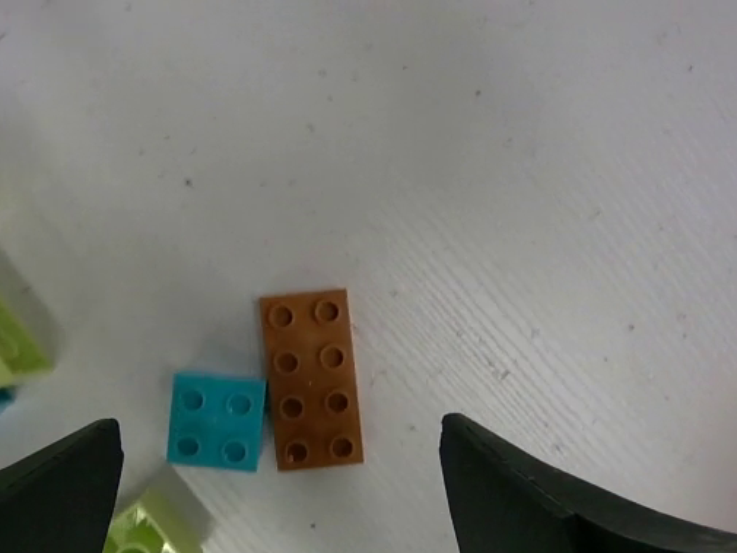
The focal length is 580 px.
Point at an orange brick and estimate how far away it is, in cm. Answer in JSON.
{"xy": [305, 327], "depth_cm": 20.3}
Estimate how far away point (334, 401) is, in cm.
20.5
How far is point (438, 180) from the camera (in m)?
0.210
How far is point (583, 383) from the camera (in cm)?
21.6
